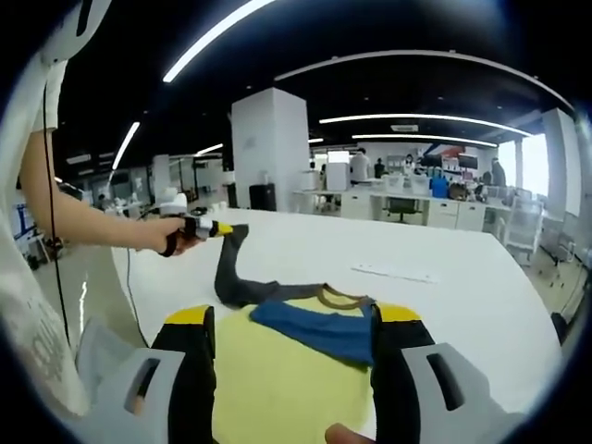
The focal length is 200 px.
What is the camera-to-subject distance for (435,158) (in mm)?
4611

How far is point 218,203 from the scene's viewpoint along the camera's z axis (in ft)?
5.541

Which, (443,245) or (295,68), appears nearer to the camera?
(443,245)

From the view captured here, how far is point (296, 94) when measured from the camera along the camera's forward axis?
3302mm

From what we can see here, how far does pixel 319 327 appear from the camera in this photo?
36.2 cm

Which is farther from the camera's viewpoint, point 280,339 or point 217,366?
point 280,339

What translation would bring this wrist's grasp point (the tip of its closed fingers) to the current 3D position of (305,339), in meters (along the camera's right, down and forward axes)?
(0.015, 0.175, 0.206)

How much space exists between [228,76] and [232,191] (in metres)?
2.239

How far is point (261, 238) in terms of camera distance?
3.128 feet

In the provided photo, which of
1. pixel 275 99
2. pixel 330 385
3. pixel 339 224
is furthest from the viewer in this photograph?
pixel 275 99

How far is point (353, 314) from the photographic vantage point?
391mm

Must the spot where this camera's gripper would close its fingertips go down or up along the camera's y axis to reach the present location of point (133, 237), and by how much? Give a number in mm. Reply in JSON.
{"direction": "up", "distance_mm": 28}

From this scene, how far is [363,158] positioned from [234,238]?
4.332 meters

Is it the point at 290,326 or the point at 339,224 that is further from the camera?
the point at 339,224

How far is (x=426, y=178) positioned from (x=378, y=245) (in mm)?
1875

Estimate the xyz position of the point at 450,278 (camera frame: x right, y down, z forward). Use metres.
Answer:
(0.490, 0.176, 0.444)

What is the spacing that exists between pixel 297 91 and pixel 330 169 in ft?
6.661

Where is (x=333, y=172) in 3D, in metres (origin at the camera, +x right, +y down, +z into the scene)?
(0.562, -0.681, 2.578)

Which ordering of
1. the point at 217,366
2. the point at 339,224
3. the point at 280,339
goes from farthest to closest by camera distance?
1. the point at 339,224
2. the point at 280,339
3. the point at 217,366

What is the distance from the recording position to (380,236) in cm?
85.9

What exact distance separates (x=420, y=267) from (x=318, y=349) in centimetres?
46.0

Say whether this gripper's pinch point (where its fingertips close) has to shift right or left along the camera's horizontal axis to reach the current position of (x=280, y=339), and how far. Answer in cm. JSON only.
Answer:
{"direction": "left", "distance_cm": 3.4}

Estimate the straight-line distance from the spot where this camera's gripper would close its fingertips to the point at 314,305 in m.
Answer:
0.353

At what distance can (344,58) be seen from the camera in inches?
76.04

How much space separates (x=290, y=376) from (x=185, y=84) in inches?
154.17

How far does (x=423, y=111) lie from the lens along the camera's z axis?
3.681 meters

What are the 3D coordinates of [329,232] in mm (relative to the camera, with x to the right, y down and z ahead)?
(188, 51, 972)
